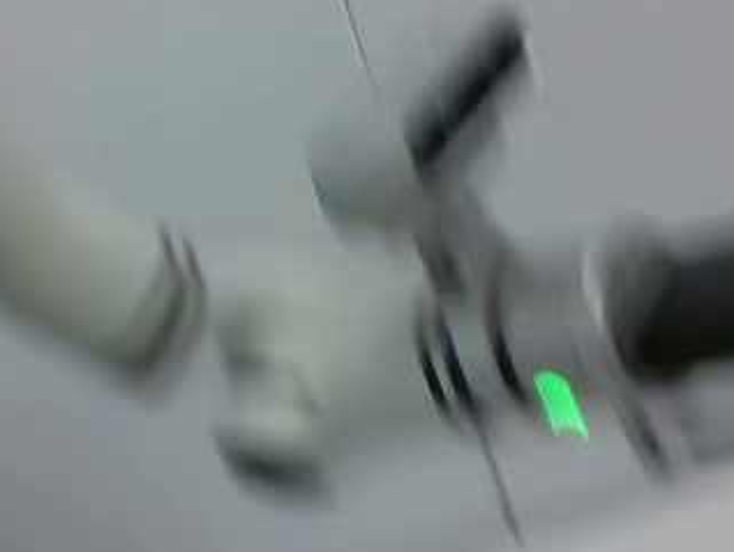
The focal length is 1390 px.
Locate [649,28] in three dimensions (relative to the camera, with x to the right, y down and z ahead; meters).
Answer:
(0.166, -0.146, 0.834)

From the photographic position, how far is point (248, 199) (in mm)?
815

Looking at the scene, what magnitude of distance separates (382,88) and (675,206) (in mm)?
190

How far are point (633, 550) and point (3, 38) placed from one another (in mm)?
489

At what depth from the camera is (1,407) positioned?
0.832m

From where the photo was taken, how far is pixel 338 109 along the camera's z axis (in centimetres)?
81.5

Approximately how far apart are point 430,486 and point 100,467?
20.1 centimetres

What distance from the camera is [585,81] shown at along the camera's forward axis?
83.2cm

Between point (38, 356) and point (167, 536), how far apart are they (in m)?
0.135

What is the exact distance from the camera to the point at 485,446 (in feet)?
2.845

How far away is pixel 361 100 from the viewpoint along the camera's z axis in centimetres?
81.6

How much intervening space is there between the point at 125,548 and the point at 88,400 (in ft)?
0.308

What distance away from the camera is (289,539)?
0.853 metres

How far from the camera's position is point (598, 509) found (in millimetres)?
876

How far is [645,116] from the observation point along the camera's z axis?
839 mm

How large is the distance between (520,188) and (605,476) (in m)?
0.188

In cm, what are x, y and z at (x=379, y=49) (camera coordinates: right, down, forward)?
(0.7, -13.2, 81.5)

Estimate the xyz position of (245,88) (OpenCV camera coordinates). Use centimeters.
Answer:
(-7.0, -10.9, 80.8)
